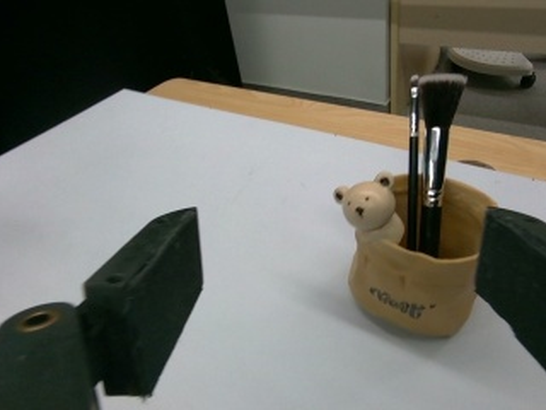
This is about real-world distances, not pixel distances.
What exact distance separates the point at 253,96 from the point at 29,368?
0.558 meters

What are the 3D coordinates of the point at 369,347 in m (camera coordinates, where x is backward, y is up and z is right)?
(-0.228, -0.090, 0.061)

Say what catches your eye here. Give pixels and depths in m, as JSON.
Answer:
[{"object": "pot", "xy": [422, 275], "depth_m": 0.185}]

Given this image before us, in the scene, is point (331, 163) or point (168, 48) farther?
point (168, 48)

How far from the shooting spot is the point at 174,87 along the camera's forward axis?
65.7cm

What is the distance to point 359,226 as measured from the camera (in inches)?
7.48

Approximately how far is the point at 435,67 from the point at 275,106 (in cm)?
163.0

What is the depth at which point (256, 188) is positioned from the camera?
0.372m

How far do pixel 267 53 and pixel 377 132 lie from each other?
139.3 cm

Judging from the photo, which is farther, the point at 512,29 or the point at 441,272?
the point at 512,29

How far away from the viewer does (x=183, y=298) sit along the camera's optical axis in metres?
0.084

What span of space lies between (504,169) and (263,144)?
0.840 feet

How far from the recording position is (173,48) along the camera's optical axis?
1.539 meters

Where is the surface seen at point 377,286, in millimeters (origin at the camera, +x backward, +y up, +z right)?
(-213, -48, 62)

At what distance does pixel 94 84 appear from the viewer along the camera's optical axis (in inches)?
53.42

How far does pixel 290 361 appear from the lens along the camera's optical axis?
9.17 inches

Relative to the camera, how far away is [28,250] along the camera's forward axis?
368 millimetres

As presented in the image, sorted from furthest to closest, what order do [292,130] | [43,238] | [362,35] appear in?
[362,35] → [292,130] → [43,238]
